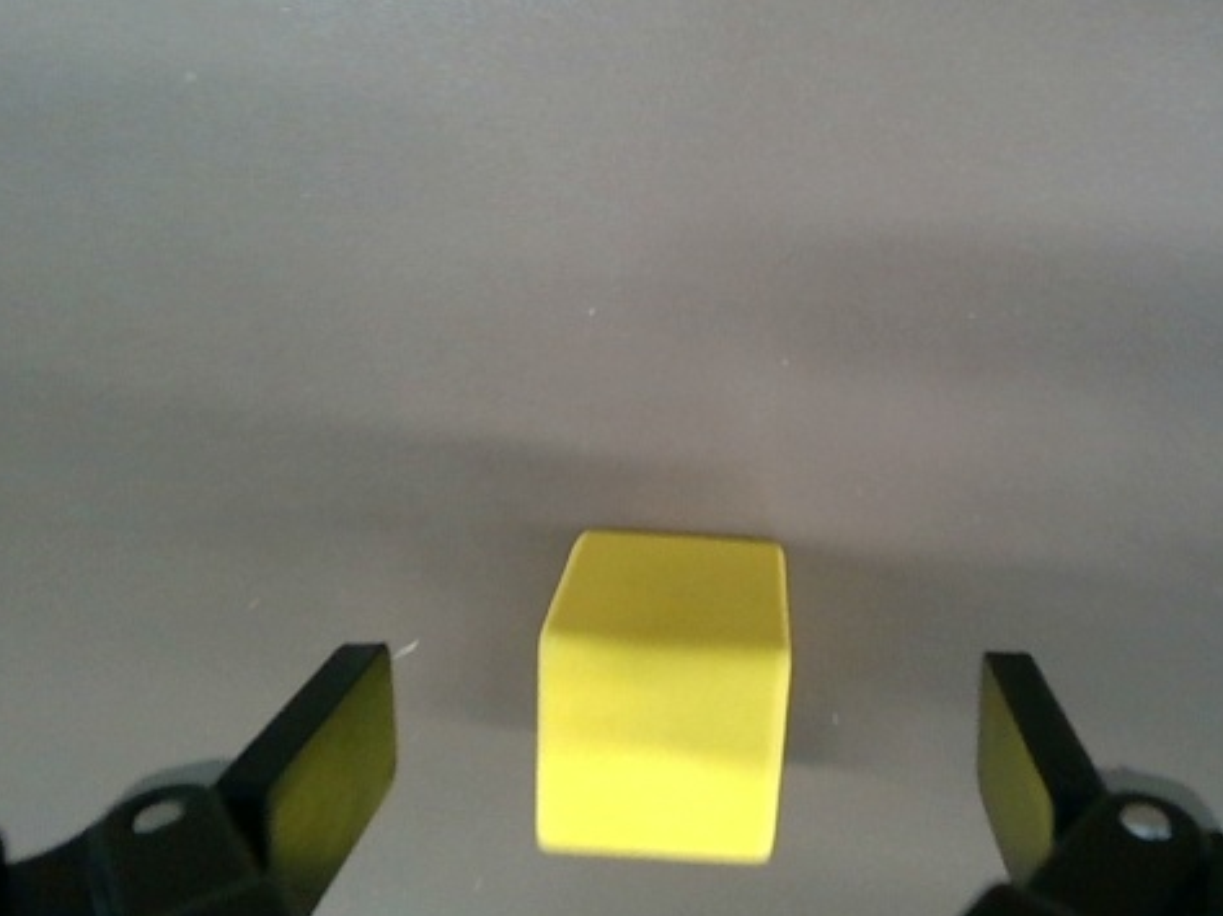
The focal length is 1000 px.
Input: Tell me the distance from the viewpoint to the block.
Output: 198 millimetres.
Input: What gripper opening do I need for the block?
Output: 50 millimetres.
